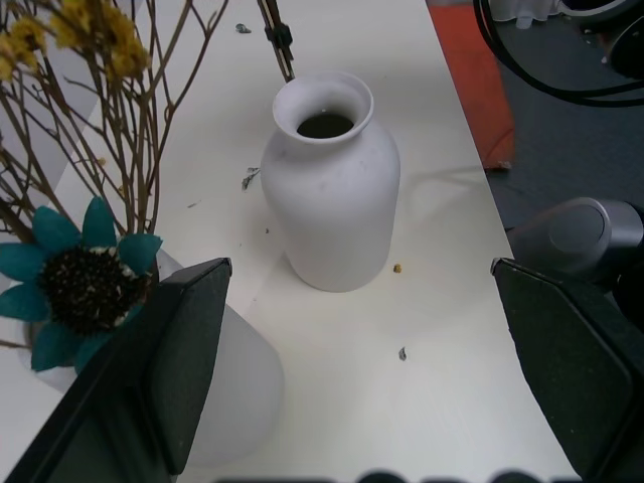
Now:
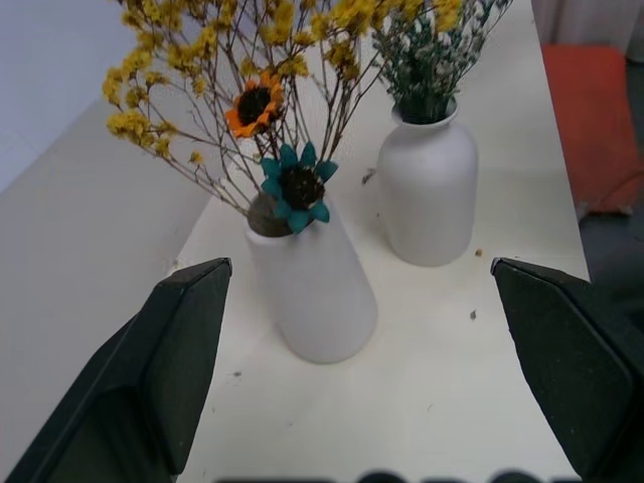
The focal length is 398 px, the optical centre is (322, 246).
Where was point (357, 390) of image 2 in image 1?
out of view
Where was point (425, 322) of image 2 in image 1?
[346, 376]
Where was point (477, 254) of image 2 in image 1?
[396, 270]
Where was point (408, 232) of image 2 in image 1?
[308, 262]
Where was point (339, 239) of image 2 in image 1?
hidden
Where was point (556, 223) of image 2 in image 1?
[479, 218]
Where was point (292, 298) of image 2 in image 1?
hidden
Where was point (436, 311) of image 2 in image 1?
[358, 358]
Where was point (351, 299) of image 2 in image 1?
[242, 391]
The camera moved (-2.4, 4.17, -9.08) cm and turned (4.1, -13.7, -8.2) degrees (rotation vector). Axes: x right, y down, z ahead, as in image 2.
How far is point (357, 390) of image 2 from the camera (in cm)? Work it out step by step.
Same point in image 1: out of view, so can't triangulate
Estimated depth ~ 29.7 cm
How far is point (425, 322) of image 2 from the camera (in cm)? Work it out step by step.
Same point in image 1: (346, 376)
Lens distortion: small
With the camera's turn undone = (346, 376) rotated by (-4.1, 13.7, 8.2) degrees = (424, 424)
Parallax in y = 424 - 322 = 102 px
Pixels from centre = 424 - 246 = 178 px
Depth = (focal length * move down - pixels from centre * move ahead) / parallax = (398 * 4.17 - 178 * (-9.08)) / 102 = (1659.66 - (-1616.24)) / 102 = 3275.9 / 102 = 32.1 cm
